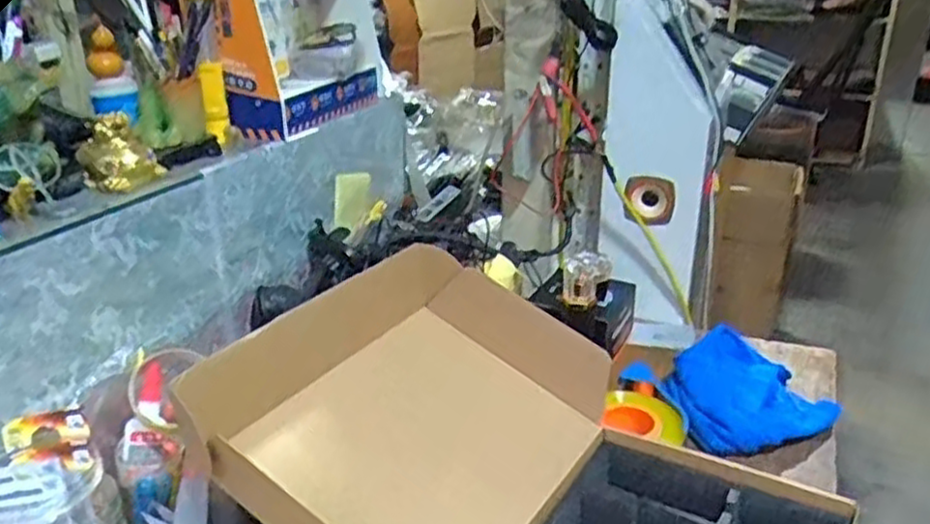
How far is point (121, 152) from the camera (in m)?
0.76
